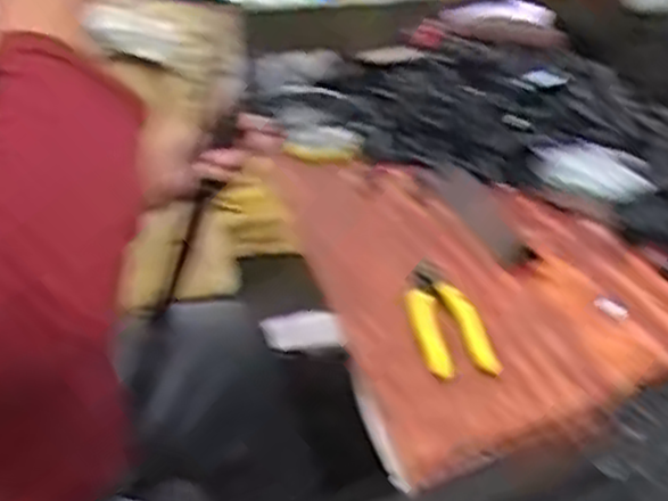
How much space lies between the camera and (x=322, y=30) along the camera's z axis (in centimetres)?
143.2

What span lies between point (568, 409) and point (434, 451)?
0.120m

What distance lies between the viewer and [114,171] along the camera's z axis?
578mm

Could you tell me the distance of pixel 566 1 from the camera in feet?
4.395

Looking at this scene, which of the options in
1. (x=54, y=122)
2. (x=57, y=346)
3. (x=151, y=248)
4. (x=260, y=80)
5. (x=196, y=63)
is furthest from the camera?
(x=196, y=63)

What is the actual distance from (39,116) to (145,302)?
1.466ft

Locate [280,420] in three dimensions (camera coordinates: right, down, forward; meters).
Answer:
(-0.074, 0.237, 1.268)

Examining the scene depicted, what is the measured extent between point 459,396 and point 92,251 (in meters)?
0.295

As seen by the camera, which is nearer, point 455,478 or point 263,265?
point 455,478

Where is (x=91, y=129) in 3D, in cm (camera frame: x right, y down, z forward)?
(-14.4, -7.2, 54.8)

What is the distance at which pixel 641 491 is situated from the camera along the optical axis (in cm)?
56.9

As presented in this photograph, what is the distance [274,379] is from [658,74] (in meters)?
0.782

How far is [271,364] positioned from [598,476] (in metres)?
0.743

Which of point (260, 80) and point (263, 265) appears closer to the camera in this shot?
point (260, 80)

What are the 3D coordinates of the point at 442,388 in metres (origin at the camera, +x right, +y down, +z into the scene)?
(0.084, 0.108, 0.707)

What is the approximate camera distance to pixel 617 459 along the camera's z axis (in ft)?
1.938

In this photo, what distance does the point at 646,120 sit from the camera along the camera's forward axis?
1055mm

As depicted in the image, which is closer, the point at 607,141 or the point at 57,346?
the point at 57,346

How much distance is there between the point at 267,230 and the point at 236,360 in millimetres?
1023

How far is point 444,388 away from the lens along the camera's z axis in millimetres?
707

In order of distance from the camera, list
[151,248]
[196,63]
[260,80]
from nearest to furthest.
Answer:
1. [151,248]
2. [260,80]
3. [196,63]

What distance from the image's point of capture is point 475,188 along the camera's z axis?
1.012m

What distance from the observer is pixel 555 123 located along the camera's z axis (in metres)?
1.067
